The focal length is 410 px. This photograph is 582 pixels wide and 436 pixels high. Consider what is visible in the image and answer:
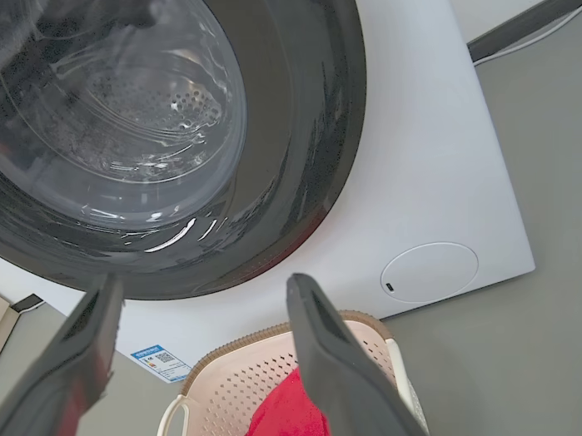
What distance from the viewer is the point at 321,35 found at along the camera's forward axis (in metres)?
0.344

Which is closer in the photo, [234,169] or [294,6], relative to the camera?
[294,6]

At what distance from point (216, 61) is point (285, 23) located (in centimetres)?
8.6

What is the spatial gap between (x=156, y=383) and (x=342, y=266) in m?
0.509

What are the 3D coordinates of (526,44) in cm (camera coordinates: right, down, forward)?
(48.3, -36.1, 98.8)

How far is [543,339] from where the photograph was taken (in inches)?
21.33

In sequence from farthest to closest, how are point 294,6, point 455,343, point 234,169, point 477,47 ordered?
point 477,47 → point 455,343 → point 234,169 → point 294,6

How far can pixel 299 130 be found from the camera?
396mm

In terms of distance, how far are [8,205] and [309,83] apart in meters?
0.386

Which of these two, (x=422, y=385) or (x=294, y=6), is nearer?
(x=294, y=6)

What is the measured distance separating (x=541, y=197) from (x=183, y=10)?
588 mm

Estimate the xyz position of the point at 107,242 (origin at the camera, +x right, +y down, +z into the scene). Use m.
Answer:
(-0.234, 0.030, 0.491)

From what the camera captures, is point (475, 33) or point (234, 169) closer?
point (234, 169)

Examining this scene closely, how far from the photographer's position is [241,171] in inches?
17.25

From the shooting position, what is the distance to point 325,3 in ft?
1.079

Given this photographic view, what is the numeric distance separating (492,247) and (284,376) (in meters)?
0.315

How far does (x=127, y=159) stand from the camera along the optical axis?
1.538ft

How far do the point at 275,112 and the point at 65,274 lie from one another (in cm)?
35.2

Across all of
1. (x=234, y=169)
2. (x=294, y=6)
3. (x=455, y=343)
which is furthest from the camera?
(x=455, y=343)

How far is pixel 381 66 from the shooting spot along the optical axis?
15.98 inches

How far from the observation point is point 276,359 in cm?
56.0

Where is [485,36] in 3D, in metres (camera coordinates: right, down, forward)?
(0.408, -0.390, 1.004)

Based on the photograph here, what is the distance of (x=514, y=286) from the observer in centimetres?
61.2
